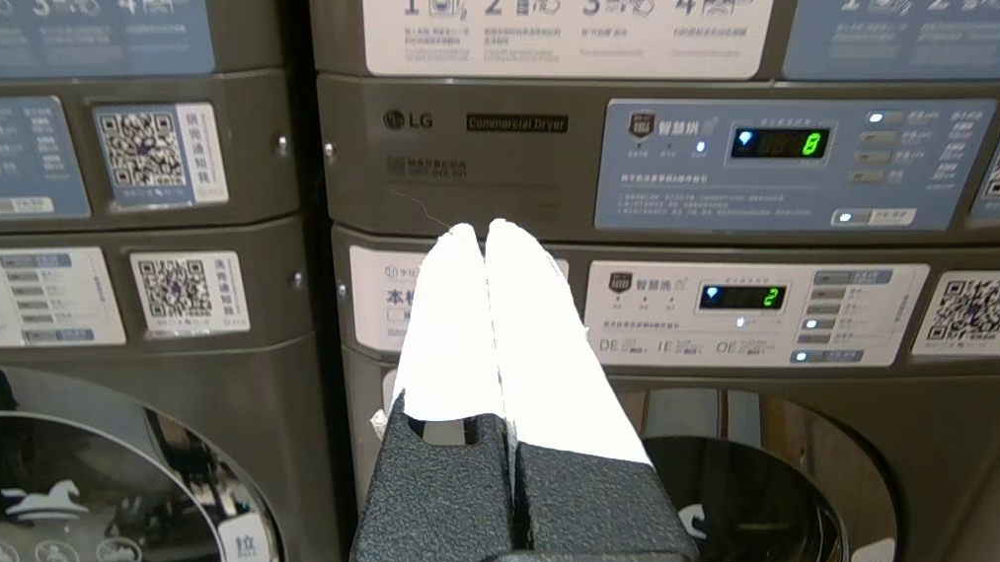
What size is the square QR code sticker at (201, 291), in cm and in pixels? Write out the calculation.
True size ≈ 9.8 cm
Edge pixels: (139, 296), (242, 288)
Size in pixels = sqrt((242 - 139)^2 + (296 - 288)^2) = 103 px
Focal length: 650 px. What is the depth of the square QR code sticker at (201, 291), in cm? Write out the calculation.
Depth = focal length * true size / size in pixels = 650 * 9.8 / 103 = 61.8 cm
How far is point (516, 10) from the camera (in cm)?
45.1
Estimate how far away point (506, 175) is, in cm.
50.8
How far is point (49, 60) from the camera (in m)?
0.50
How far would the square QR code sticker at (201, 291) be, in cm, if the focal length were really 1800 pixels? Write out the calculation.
Depth = focal length * true size / size in pixels = 1800 * 9.8 / 103 = 171.3 cm
